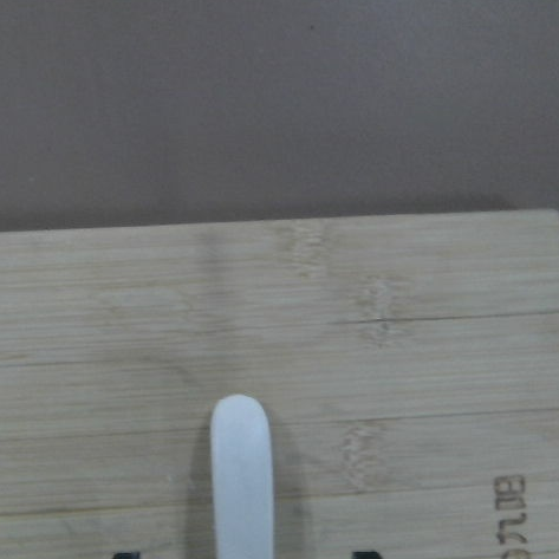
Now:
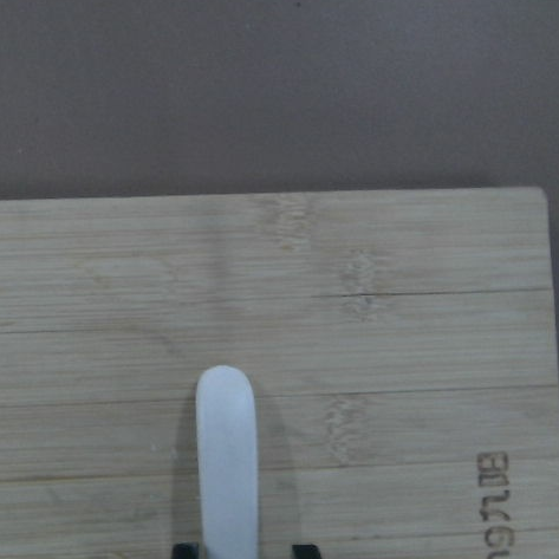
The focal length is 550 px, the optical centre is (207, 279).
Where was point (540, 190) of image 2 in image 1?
[556, 213]
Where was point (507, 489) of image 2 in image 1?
[524, 512]
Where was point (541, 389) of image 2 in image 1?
[558, 411]
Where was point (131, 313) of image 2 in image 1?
[146, 343]
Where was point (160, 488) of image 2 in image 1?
[178, 519]
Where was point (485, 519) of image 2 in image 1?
[501, 542]
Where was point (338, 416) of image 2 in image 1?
[355, 443]
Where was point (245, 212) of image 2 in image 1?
[259, 238]
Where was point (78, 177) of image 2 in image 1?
[89, 203]
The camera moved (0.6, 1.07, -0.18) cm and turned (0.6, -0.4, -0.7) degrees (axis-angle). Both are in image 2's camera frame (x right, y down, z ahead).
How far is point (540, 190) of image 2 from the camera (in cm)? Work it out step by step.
Match in image 1: (556, 213)
Lens distortion: small
Without the rotation = (556, 213) rotated by (-0.6, 0.4, 0.7) degrees = (562, 223)
Parallax in y = 223 − 190 = 33 px
Pixels from centre = 223 − 279 = -56 px
Depth = (focal length × move down − pixels from centre × move ahead) / parallax = (550 × 1.07 − (-56) × (-0.18)) / 33 = (588.5 − 10.08) / 33 = 578.42 / 33 = 17.5 cm
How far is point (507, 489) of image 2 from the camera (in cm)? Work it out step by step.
Match in image 1: (524, 512)
Lens distortion: small
Without the rotation = (524, 512) rotated by (-0.6, 0.4, 0.7) degrees = (528, 524)
Parallax in y = 524 − 489 = 35 px
Pixels from centre = 524 − 279 = 245 px
Depth = (focal length × move down − pixels from centre × move ahead) / parallax = (550 × 1.07 − 245 × (-0.18)) / 35 = (588.5 − (-44.1)) / 35 = 632.6 / 35 = 18.1 cm
